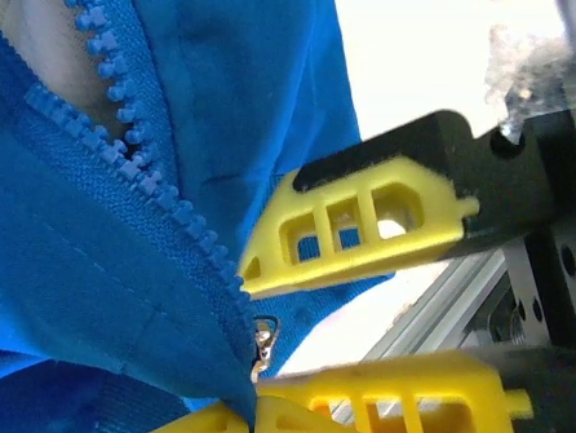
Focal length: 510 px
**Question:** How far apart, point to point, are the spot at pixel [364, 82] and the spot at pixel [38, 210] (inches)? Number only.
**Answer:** 8.9

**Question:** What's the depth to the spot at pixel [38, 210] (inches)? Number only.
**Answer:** 3.4

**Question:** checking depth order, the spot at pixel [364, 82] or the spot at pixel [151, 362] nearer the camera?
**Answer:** spot at pixel [151, 362]

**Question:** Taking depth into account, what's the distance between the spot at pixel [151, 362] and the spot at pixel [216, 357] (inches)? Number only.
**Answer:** 0.5

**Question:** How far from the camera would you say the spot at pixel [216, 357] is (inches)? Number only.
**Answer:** 3.4

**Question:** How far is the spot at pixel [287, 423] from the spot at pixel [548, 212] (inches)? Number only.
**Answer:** 2.6

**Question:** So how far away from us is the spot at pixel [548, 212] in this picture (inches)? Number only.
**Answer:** 4.1

